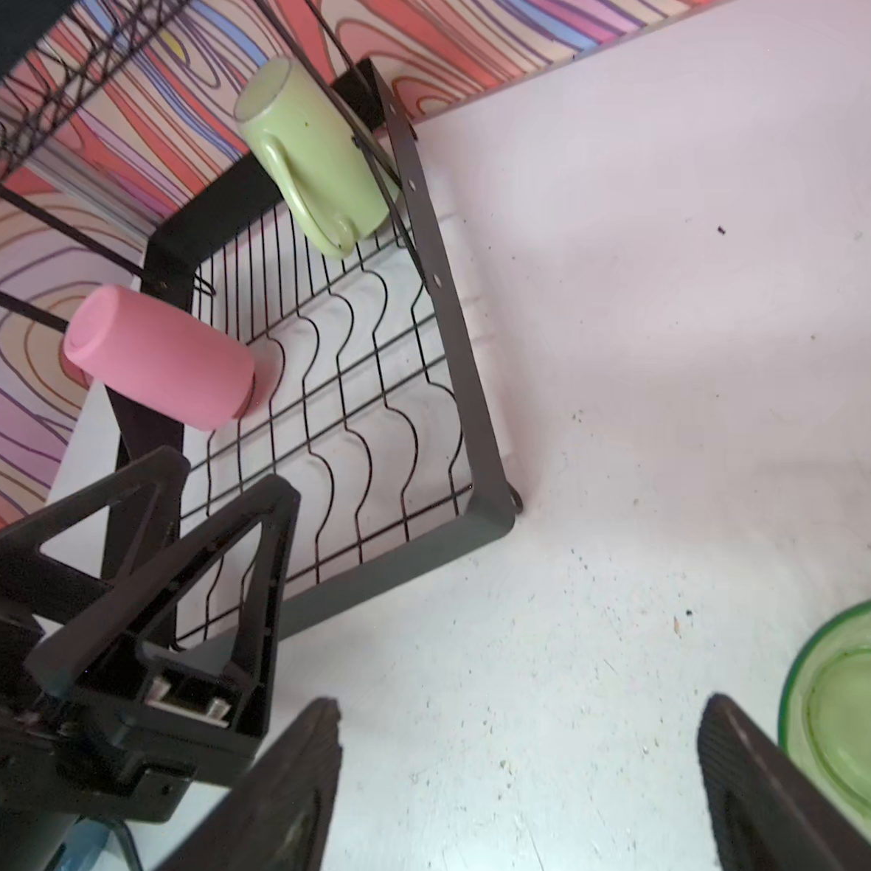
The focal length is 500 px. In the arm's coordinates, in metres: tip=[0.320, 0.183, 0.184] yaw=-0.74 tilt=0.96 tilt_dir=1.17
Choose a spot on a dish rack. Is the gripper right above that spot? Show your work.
Dish rack: pixel (364, 422)
Spot straight below the gripper: (659, 692)
Error right in the image ≈ -0.179 m
Error up in the image ≈ 0.160 m
Image right, in the arm's axes = (cos(yaw), sin(yaw)) = (cos(-0.74), sin(-0.74)) = (0.738, -0.674)
Image up, in the arm's axes = (-sin(yaw), cos(yaw)) = (0.674, 0.738)
Move = error right × image right + error up × image up = -0.179 × (0.738, -0.674) + 0.160 × (0.674, 0.738) = (-0.024, 0.239) m
New position = tip + move = (0.320, 0.183) + (-0.024, 0.239) = (0.296, 0.422) m
Distance to move = √((-0.024)² + 0.239²) = 0.240 m
Lined up (within 0.02 m)? 0.240 ≥ 0.02, so no
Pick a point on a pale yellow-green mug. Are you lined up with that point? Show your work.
Pale yellow-green mug: pixel (296, 130)
Spot straight below the gripper: (659, 692)
Error right in the image ≈ -0.187 m
Error up in the image ≈ 0.334 m
Image right, in the arm's axes = (cos(yaw), sin(yaw)) = (cos(-0.74), sin(-0.74)) = (0.738, -0.674)
Image up, in the arm's axes = (-sin(yaw), cos(yaw)) = (0.674, 0.738)
Move = error right × image right + error up × image up = -0.187 × (0.738, -0.674) + 0.334 × (0.674, 0.738) = (0.087, 0.373) m
New position = tip + move = (0.320, 0.183) + (0.087, 0.373) = (0.407, 0.556) m
Distance to move = √(0.087² + 0.373²) = 0.383 m
Lined up (within 0.02 m)? 0.383 ≥ 0.02, so no
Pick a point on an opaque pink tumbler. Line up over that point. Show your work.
Opaque pink tumbler: pixel (167, 361)
Spot straight below the gripper: (659, 692)
Error right in the image ≈ -0.309 m
Error up in the image ≈ 0.205 m
Image right, in the arm's axes = (cos(yaw), sin(yaw)) = (cos(-0.74), sin(-0.74)) = (0.738, -0.674)
Image up, in the arm's axes = (-sin(yaw), cos(yaw)) = (0.674, 0.738)
Move = error right × image right + error up × image up = -0.309 × (0.738, -0.674) + 0.205 × (0.674, 0.738) = (-0.090, 0.360) m
New position = tip + move = (0.320, 0.183) + (-0.090, 0.360) = (0.230, 0.543) m
Distance to move = √((-0.090)² + 0.360²) = 0.371 m
Lined up before the move (within 0.02 m)? 0.371 ≥ 0.02, so no
